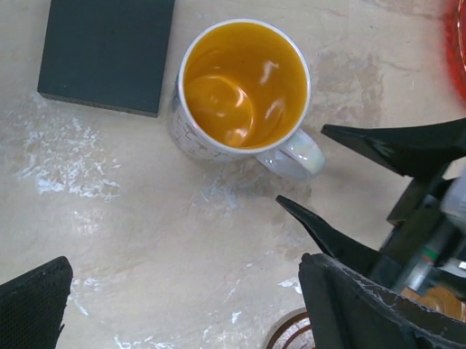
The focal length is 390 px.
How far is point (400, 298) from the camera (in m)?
0.099
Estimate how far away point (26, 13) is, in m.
0.334
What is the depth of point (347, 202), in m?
0.392
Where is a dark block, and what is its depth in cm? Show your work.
Pixel: (107, 36)
Edge pixels: (46, 29), (167, 48)
Size in the image = √((167 - 46)² + (48 - 29)²) = 122 px
Actual size ≈ 9.9 cm
Depth = focal length × actual size / size in the image = 390 × 9.9 / 122 = 31.6 cm
